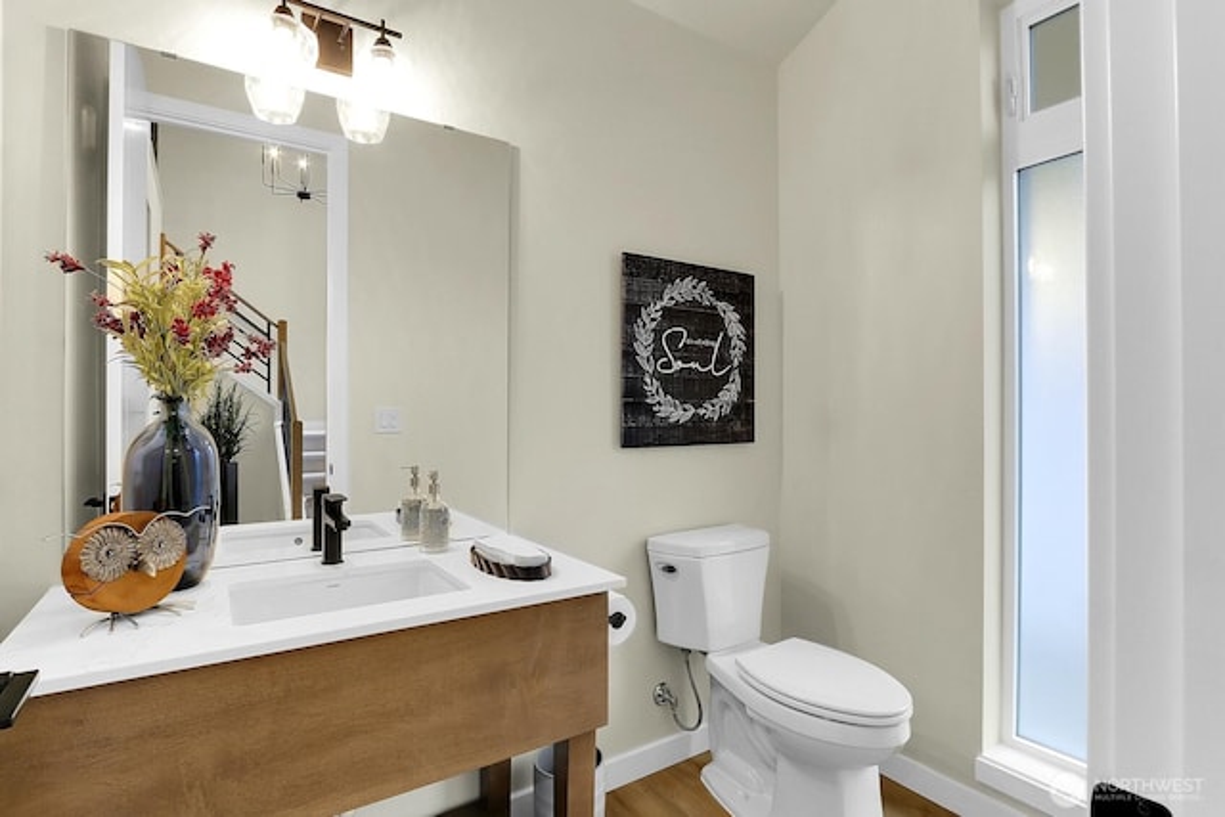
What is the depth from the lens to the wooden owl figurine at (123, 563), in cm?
108.8
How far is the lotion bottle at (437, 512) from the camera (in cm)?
164.9
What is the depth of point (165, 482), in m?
1.28
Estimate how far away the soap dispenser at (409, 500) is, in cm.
170.6
